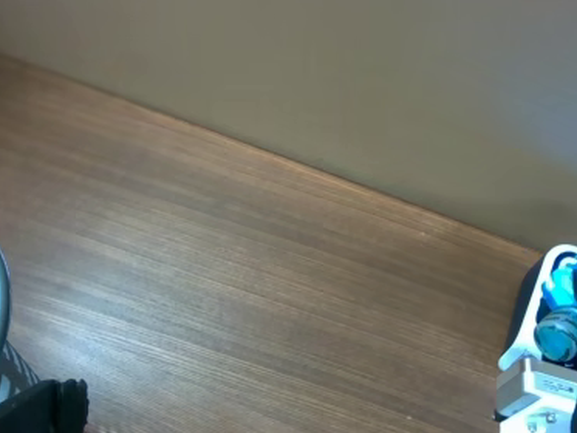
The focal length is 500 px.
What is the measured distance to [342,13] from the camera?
0.441 metres

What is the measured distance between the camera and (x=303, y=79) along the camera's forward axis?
519 millimetres

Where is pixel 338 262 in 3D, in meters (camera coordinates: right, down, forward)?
(0.055, 0.050, 0.543)

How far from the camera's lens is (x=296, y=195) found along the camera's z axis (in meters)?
0.590

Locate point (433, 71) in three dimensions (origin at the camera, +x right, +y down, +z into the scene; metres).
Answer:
(0.132, -0.130, 0.447)

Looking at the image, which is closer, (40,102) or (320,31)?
(320,31)

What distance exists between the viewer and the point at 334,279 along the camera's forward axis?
1.744 feet

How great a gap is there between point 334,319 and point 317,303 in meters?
0.024

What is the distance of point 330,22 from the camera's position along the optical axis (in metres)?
0.454

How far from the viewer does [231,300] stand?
0.514 metres

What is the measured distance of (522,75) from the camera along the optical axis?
41.3 centimetres

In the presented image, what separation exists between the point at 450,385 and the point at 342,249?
179mm

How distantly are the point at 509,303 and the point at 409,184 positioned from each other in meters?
0.171

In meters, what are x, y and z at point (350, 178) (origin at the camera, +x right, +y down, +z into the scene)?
(0.076, -0.045, 0.605)

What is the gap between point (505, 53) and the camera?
15.92 inches

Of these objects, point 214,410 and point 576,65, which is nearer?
point 576,65

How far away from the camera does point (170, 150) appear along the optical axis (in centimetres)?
61.8

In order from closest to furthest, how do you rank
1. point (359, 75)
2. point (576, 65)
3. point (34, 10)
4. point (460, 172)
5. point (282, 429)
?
point (576, 65) < point (282, 429) < point (359, 75) < point (460, 172) < point (34, 10)

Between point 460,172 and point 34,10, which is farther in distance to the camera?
point 34,10

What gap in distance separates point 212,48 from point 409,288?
0.328 meters

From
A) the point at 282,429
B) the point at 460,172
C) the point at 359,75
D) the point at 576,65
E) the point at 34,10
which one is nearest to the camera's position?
the point at 576,65

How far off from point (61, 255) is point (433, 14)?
1.410ft

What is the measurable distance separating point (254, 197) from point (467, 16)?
0.298 meters
